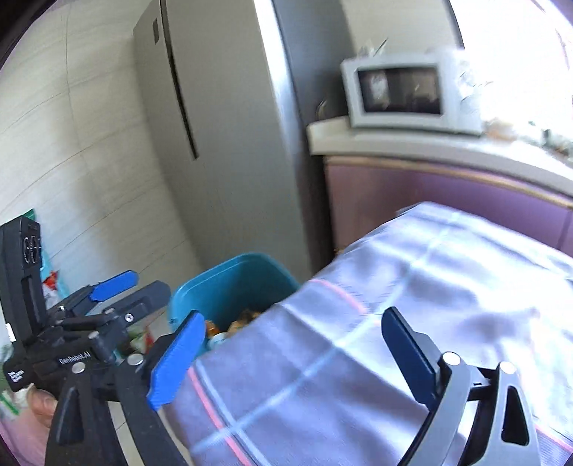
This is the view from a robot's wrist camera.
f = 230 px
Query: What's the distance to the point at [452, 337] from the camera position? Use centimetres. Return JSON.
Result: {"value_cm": 13.1}
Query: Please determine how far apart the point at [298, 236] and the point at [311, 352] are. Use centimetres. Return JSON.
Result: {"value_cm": 57.2}
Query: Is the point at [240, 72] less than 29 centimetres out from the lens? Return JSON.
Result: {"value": false}
